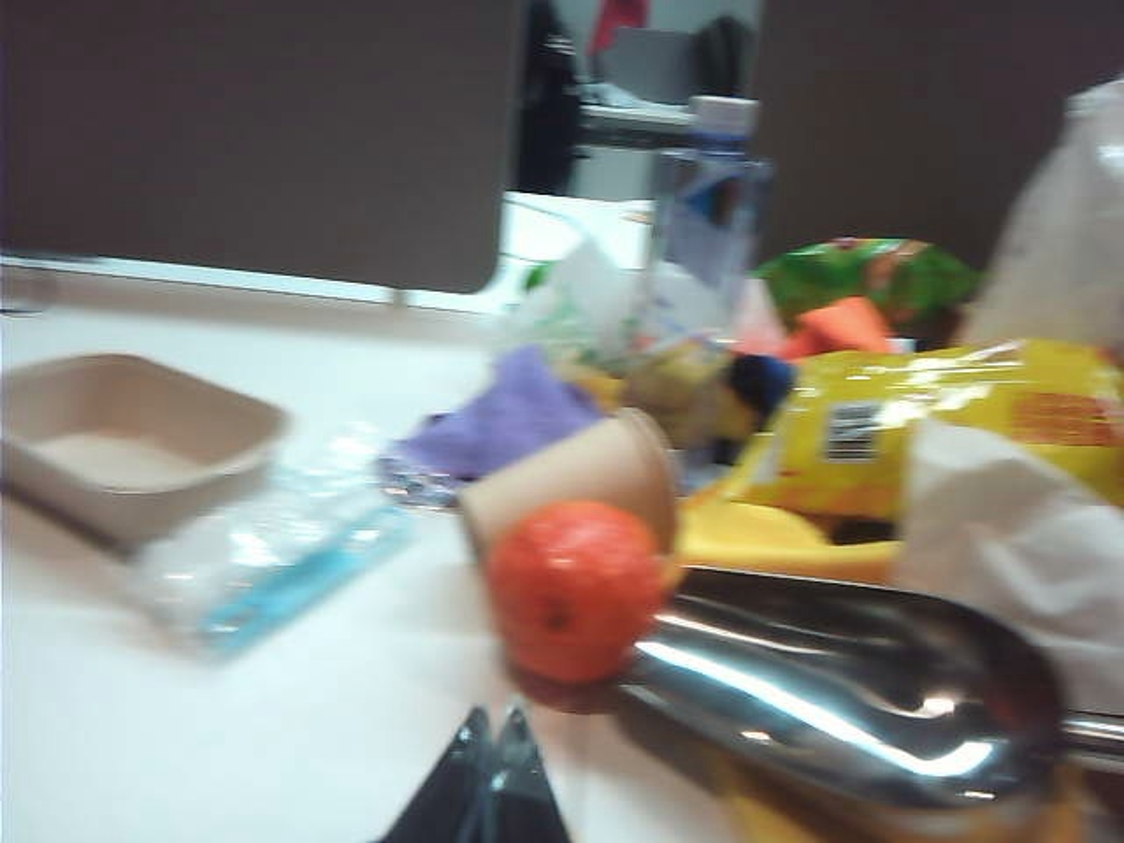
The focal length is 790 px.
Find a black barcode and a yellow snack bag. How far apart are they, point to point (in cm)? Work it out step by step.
Black barcode: at (852, 431), depth ≈ 41.4 cm
Yellow snack bag: at (931, 424), depth ≈ 38.6 cm
Gap across the image ≈ 2.9 cm
Depth gap = 41.4 - 38.6 = 2.8 cm
Distance = √(gap across the image² + depth gap²) = √(2.9² + 2.8²) = 4.0 cm
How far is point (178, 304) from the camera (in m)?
0.76
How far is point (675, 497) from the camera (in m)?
0.39
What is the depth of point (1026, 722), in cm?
29.9
